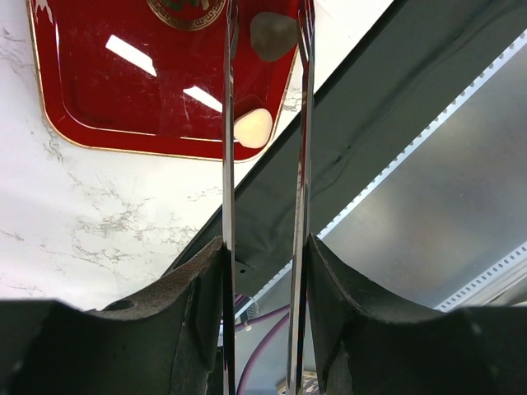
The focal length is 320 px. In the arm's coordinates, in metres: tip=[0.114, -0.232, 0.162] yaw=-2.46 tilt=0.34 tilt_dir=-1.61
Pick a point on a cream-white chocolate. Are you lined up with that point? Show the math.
Cream-white chocolate: pixel (252, 128)
Spot straight below the gripper: (224, 119)
Error right in the picture ≈ 0.020 m
Error up in the picture ≈ -0.004 m
Picture right, in the arm's axes = (cos(yaw), sin(yaw)) = (cos(-2.46), sin(-2.46)) = (-0.777, -0.630)
Picture up, in the arm's axes = (-sin(yaw), cos(yaw)) = (0.630, -0.777)
Move = error right · picture right + error up · picture up = 0.020 · (-0.777, -0.630) + (-0.004) · (0.630, -0.777) = (-0.018, -0.009) m
Target = tip + move = (0.114, -0.232) + (-0.018, -0.009) = (0.096, -0.241) m
Length of the move = √((-0.018)² + (-0.009)²) = 0.02012 m
Lined up (within 0.02 m)? 0.02012 ≥ 0.02, so no
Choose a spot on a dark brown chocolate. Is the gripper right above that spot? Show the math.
Dark brown chocolate: pixel (274, 34)
Spot straight below the gripper: (224, 119)
Error right in the picture ≈ 0.037 m
Error up in the picture ≈ 0.065 m
Picture right, in the arm's axes = (cos(yaw), sin(yaw)) = (cos(-2.46), sin(-2.46)) = (-0.777, -0.630)
Picture up, in the arm's axes = (-sin(yaw), cos(yaw)) = (0.630, -0.777)
Move = error right · picture right + error up · picture up = 0.037 · (-0.777, -0.630) + 0.065 · (0.630, -0.777) = (0.012, -0.074) m
Target = tip + move = (0.114, -0.232) + (0.012, -0.074) = (0.126, -0.306) m
Length of the move = √(0.012² + (-0.074)²) = 0.075 m
Lined up (within 0.02 m)? 0.075 ≥ 0.02, so no
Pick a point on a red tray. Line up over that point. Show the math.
Red tray: pixel (107, 91)
Spot straight below the gripper: (224, 119)
Error right in the picture ≈ -0.084 m
Error up in the picture ≈ 0.030 m
Picture right, in the arm's axes = (cos(yaw), sin(yaw)) = (cos(-2.46), sin(-2.46)) = (-0.777, -0.630)
Picture up, in the arm's axes = (-sin(yaw), cos(yaw)) = (0.630, -0.777)
Move = error right · picture right + error up · picture up = -0.084 · (-0.777, -0.630) + 0.030 · (0.630, -0.777) = (0.084, 0.030) m
Target = tip + move = (0.114, -0.232) + (0.084, 0.030) = (0.198, -0.202) m
Length of the move = √(0.084² + 0.030²) = 0.089 m
Lined up already (within 0.02 m)? 0.089 ≥ 0.02, so no
